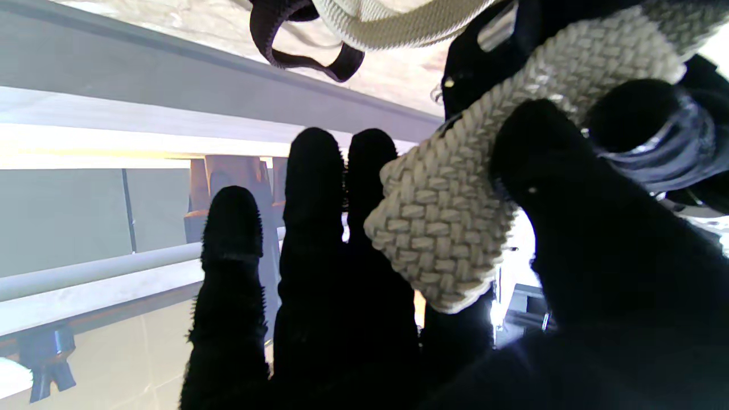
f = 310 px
Pixel x=44, y=97 has a depth from the camera of twenty-seven centimetres.
Of pixel x=152, y=321 and pixel x=295, y=185, the one sitting further away is pixel x=152, y=321.
Between pixel x=515, y=184 and pixel x=228, y=101, the one lying at greater depth is pixel x=228, y=101.
The depth of pixel x=302, y=236 is nine centimetres.
Seen from the camera, pixel x=156, y=218 lies at a depth of thirty-three centimetres.
As the crow flies, pixel x=515, y=184 to pixel x=44, y=97 is thirty-nine centimetres.
